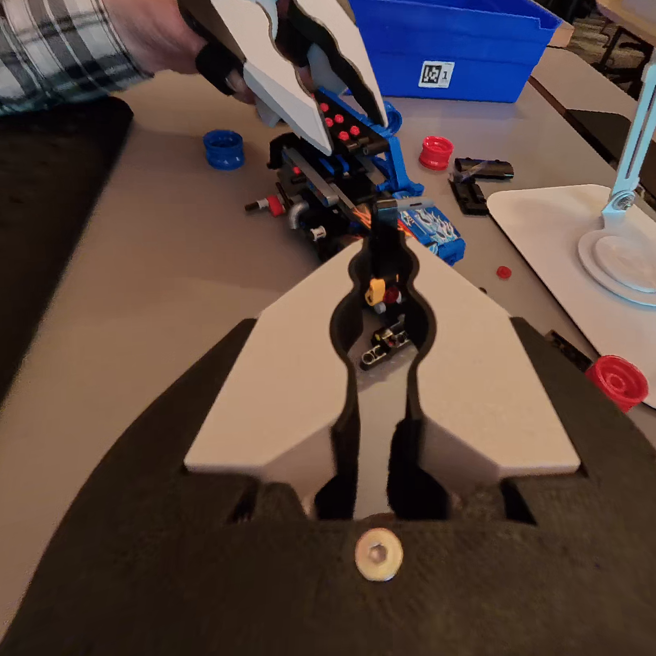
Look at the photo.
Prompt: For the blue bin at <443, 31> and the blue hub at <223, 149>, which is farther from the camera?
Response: It's the blue bin.

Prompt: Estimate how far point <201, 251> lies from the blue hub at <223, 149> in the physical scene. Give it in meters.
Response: About 0.103 m apart.

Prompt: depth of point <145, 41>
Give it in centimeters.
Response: I'd say 27.8 cm.

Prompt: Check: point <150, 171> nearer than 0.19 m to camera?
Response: no

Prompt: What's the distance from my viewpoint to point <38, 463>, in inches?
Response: It's 8.0 in away.

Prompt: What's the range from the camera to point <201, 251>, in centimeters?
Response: I'd say 28.2 cm.

